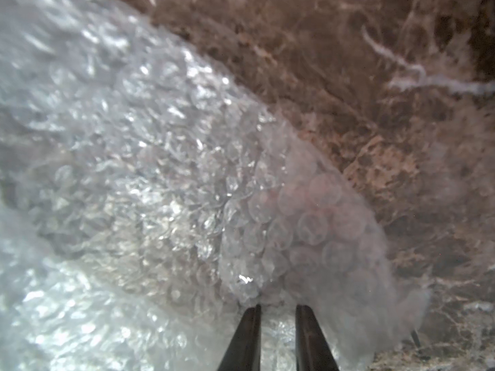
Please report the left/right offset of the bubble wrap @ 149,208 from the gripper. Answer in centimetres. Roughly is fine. Probably 5 centimetres left.
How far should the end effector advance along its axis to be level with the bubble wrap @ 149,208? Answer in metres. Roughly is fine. 0.01 metres in the pointing direction.
